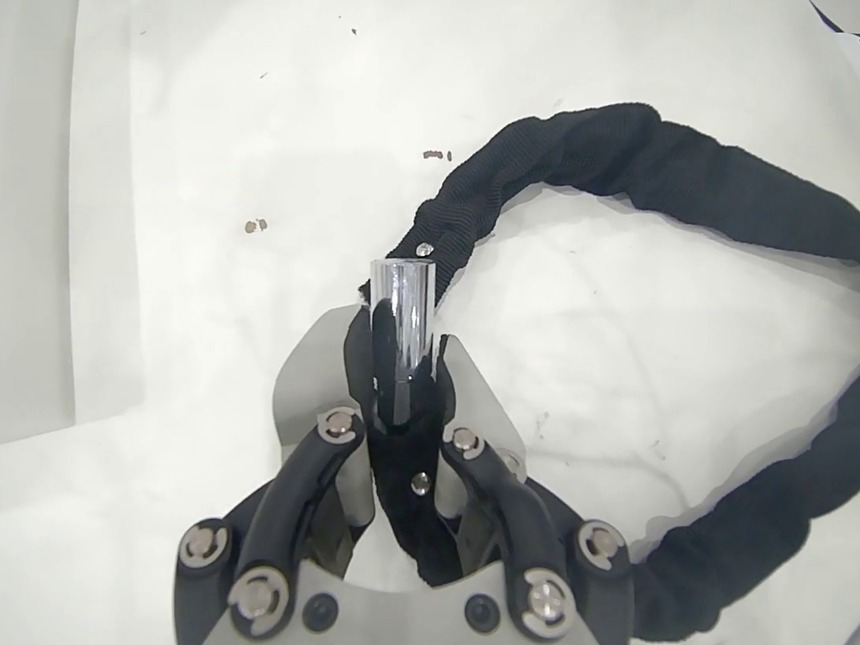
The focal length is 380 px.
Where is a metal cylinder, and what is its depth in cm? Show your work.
Pixel: (402, 287)
Edges: (402, 259), (402, 427)
Apparent span = 427 − 259 = 168 px
Real span ≈ 5.1 cm
Distance = focal length × real span / apparent span = 380 × 5.1 / 168 = 11.5 cm
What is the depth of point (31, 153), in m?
0.152
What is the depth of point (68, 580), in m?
0.136
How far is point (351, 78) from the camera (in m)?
0.167
